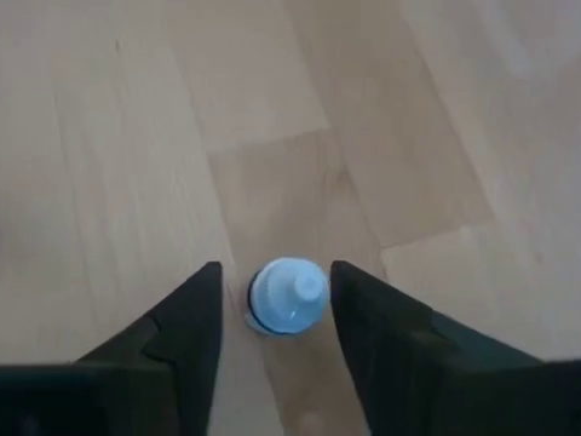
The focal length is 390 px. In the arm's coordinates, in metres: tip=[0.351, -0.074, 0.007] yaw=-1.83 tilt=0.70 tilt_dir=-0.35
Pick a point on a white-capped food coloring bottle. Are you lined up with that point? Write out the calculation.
White-capped food coloring bottle: at (286, 297)
Going straight down, the gripper lands at: (280, 283)
Error right in the picture ~ -0.002 m
Error up in the picture ~ -0.007 m
Picture right, in the arm's axes = (cos(yaw), sin(yaw)) = (cos(-1.83), sin(-1.83)) = (-0.256, -0.967)
Picture up, in the arm's axes = (-sin(yaw), cos(yaw)) = (0.967, -0.256)
Move = error right * picture right + error up * picture up = -0.002 * (-0.256, -0.967) + (-0.007) * (0.967, -0.256) = (-0.006, 0.004) m
Goal = tip + move = (0.351, -0.074) + (-0.006, 0.004) = (0.345, -0.070) m
Distance to move = sqrt((-0.006)**2 + 0.004**2) = 0.007 m
Lined up (within 0.02 m)? 0.007 < 0.02, so yes
